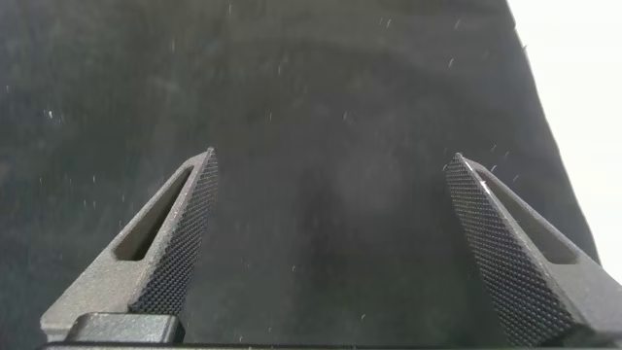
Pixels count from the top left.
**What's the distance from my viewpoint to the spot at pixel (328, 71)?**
That's 295 millimetres.

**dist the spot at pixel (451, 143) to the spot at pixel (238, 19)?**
Roughly 232 millimetres.

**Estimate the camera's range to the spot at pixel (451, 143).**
Roughly 279 millimetres from the viewpoint.

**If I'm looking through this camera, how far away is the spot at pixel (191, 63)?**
That's 274 millimetres.

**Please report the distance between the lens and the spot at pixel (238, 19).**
It's about 306 millimetres away.

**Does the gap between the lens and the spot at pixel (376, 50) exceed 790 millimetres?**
no

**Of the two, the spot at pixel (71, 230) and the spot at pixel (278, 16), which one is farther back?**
The spot at pixel (278, 16).

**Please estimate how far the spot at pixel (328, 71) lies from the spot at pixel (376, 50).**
Roughly 62 millimetres in a straight line.

